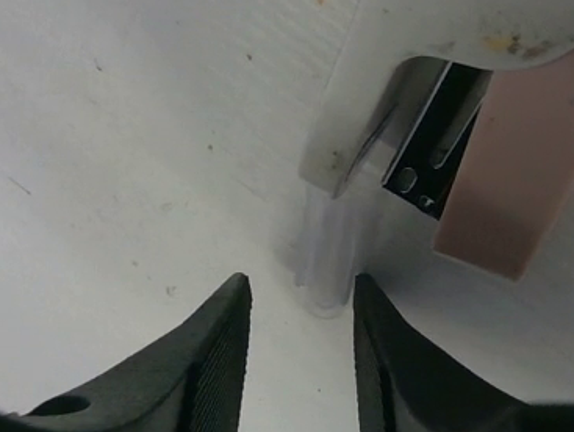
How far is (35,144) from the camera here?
189mm

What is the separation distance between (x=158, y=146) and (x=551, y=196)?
104 mm

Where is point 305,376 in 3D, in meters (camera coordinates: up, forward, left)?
(-0.050, 0.190, -0.006)

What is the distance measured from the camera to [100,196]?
0.187 m

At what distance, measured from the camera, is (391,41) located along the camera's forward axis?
0.254 ft

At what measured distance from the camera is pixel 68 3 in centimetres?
14.4

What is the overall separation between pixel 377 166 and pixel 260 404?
122 mm

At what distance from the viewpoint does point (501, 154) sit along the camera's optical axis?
8.2 cm

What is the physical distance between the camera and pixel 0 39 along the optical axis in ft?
0.545

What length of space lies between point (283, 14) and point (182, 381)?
2.74 inches

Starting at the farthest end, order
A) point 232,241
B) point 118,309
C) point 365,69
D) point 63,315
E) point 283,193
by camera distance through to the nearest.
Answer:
1. point 63,315
2. point 118,309
3. point 232,241
4. point 283,193
5. point 365,69

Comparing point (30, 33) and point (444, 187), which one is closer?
point (444, 187)

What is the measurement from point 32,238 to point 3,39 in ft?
0.281

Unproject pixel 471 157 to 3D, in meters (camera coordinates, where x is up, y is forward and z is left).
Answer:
(0.008, 0.085, -0.026)

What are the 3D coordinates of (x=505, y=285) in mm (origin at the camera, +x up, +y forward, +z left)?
(-15, 126, -46)

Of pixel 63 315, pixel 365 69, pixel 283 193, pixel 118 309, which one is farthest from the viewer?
pixel 63 315

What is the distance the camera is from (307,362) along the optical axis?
0.184 meters

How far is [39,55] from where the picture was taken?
6.34 inches

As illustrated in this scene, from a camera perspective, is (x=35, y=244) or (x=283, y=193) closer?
(x=283, y=193)

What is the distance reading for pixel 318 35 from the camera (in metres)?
0.114

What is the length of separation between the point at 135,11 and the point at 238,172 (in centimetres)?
4.3

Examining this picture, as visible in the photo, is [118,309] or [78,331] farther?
[78,331]
